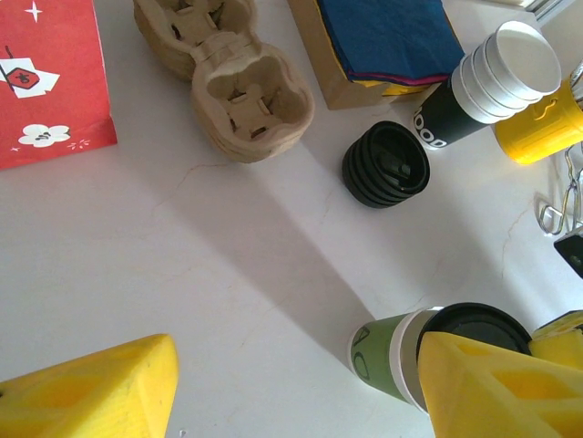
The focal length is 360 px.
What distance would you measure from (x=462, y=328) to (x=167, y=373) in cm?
25.3

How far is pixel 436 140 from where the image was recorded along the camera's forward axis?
18.60 inches

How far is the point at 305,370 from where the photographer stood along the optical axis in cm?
35.8

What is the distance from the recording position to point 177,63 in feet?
1.14

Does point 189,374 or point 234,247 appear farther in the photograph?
point 234,247

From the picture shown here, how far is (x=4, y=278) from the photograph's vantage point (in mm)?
296

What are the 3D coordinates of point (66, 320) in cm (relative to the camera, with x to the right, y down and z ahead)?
(-19.2, 8.7, 30.2)

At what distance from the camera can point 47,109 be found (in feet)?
0.85

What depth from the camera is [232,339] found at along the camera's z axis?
0.34 meters

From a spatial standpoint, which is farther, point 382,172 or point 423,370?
point 382,172

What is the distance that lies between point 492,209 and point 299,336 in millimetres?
343

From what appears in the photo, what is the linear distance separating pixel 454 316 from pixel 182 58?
331 mm

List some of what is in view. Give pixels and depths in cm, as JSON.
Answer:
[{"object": "takeout cup", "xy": [387, 350], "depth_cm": 29.5}]

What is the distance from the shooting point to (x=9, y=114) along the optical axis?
24.8 cm

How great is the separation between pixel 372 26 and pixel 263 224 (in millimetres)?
276

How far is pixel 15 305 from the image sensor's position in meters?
0.29

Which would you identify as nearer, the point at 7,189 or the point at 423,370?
the point at 423,370

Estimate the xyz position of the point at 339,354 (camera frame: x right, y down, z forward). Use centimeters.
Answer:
(4.9, 14.2, 37.4)
